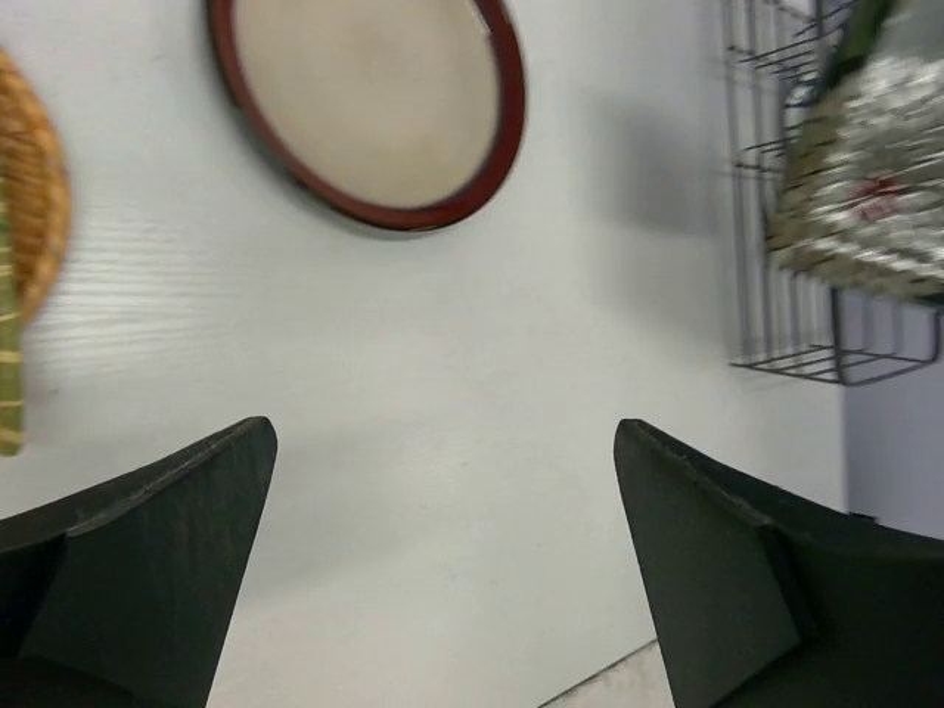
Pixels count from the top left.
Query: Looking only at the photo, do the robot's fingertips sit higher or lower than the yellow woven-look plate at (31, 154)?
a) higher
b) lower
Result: b
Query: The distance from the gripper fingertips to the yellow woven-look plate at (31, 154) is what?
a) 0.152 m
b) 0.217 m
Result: b
